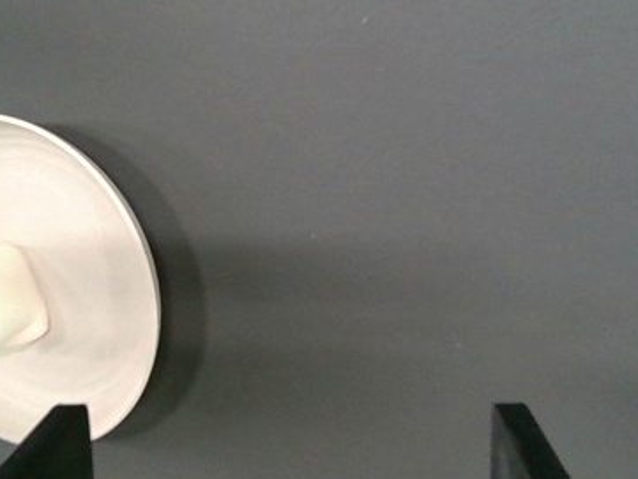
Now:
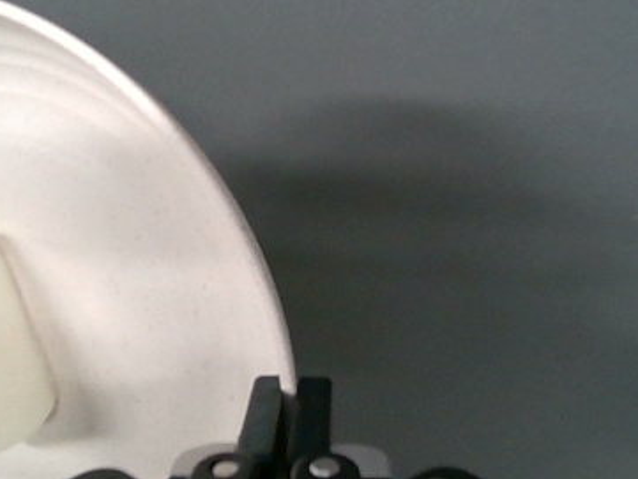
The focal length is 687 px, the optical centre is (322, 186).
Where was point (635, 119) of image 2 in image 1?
[299, 164]
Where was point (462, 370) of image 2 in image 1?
[208, 370]
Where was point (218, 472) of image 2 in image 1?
on the gripper
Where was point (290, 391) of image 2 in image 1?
on the gripper
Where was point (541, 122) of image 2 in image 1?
[238, 169]
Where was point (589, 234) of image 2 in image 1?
[281, 253]
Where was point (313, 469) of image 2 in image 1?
on the gripper
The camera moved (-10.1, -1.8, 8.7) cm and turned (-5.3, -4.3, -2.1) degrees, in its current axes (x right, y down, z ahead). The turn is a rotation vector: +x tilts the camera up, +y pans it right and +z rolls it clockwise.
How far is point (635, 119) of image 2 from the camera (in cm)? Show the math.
Match in image 1: (299, 164)
Lens distortion: small
Without the rotation = (299, 164) rotated by (5.3, 4.3, 2.1) degrees = (353, 100)
Disparity in x = 353 - 635 = -282 px
Pixels from centre = 353 - 322 = 31 px
Depth = (focal length * move right - pixels from centre * move ahead) / disparity = (687 * (-10.1) - 31 * 8.7) / (-282) = (-6938.7 - 269.7) / (-282) = -7208.4 / (-282) = 25.6 cm
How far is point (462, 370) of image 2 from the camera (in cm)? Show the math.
Match in image 1: (208, 370)
Lens distortion: small
Without the rotation = (208, 370) rotated by (5.3, 4.3, 2.1) degrees = (257, 299)
Disparity in x = 257 - 462 = -205 px
Pixels from centre = 257 - 322 = -65 px
Depth = (focal length * move right - pixels from centre * move ahead) / disparity = (687 * (-10.1) - (-65) * 8.7) / (-205) = (-6938.7 - (-565.5)) / (-205) = -6373.2 / (-205) = 31.1 cm
